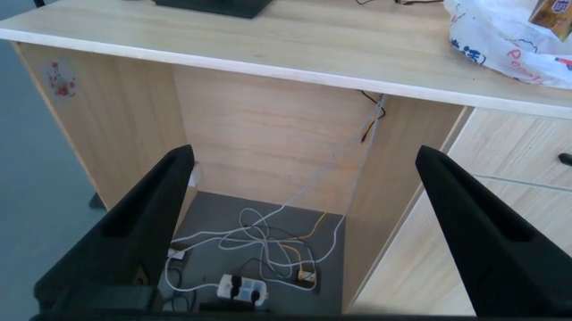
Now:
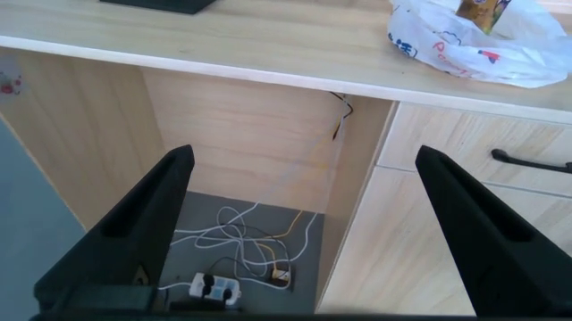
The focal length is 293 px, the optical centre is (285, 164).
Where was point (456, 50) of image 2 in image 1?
[532, 57]
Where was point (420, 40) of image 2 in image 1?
[491, 47]
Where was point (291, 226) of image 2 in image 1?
[314, 228]
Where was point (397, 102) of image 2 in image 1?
[470, 108]
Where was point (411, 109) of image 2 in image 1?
[485, 114]
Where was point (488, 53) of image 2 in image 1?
[565, 61]
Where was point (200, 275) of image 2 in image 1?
[228, 276]
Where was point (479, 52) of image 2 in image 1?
[556, 59]
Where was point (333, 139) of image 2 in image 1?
[362, 142]
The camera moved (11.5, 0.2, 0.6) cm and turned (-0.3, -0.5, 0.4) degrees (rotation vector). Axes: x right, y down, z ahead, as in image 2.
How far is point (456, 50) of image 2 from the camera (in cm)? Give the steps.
Same point in image 1: (532, 57)
Lens distortion: small
Without the rotation = (532, 57) rotated by (0.3, 0.5, -0.4) degrees = (536, 53)
Disparity in x = 536 − 456 = 80 px
Pixels from centre = 536 − 285 = 251 px
Depth = (focal length × move right − pixels from centre × move ahead) / disparity = (293 × 11.5 − 251 × 0.6) / 80 = (3369.5 − 150.6) / 80 = 3218.9 / 80 = 40.2 cm
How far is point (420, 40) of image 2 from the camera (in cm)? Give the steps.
Same point in image 1: (491, 47)
Lens distortion: small
Without the rotation = (491, 47) rotated by (0.3, 0.5, -0.4) degrees = (494, 43)
Disparity in x = 494 − 420 = 74 px
Pixels from centre = 494 − 285 = 209 px
Depth = (focal length × move right − pixels from centre × move ahead) / disparity = (293 × 11.5 − 209 × 0.6) / 74 = (3369.5 − 125.4) / 74 = 3244.1 / 74 = 43.8 cm
